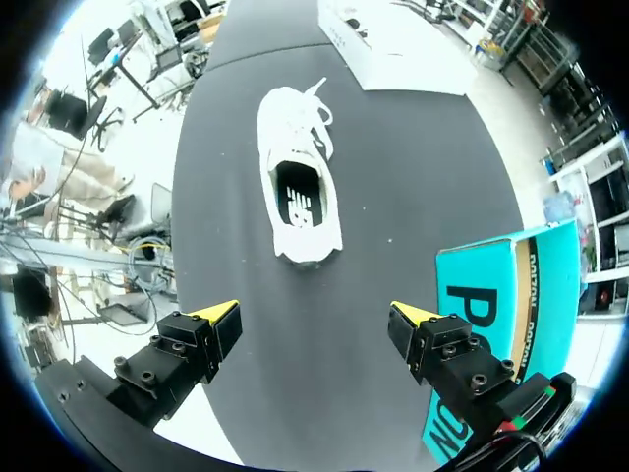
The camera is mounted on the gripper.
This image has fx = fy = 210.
<question>What's the camera-distance offset of the spot at pixel (173, 112) beyond the spot at pixel (252, 401), in millimetres? Roughly is fine. Reply in plain English.</question>
<answer>Just about 999 mm.</answer>
<question>Estimate the real-world distance between the spot at pixel (173, 112) and the spot at pixel (240, 261). Use millimetres. Roughly is fine. Reply in plain English.</question>
<answer>Best guess: 1807 mm.</answer>
<question>The spot at pixel (205, 273) is less than 200 mm from camera, true? (yes/no)</question>
<answer>No</answer>
<question>Tell me how far into the scene the spot at pixel (154, 220) sits, measured from the camera. Use millimetres. Roughly is fine. Reply in plain English.</question>
<answer>Somewhere near 774 mm.</answer>
<question>Measure how far the spot at pixel (205, 273) and the spot at pixel (252, 401) are from each other. Use millimetres. Roughly is fine. Reply in plain English.</question>
<answer>I'd say 231 mm.</answer>
<question>Find the depth of the spot at pixel (428, 100). Use millimetres. Roughly is fine. Reply in plain English.</question>
<answer>341 mm or so.</answer>
<question>What is the distance between the camera and the spot at pixel (382, 198), in millimetres? Roughly is fine. Reply in plain English.</question>
<answer>Maybe 303 mm.</answer>
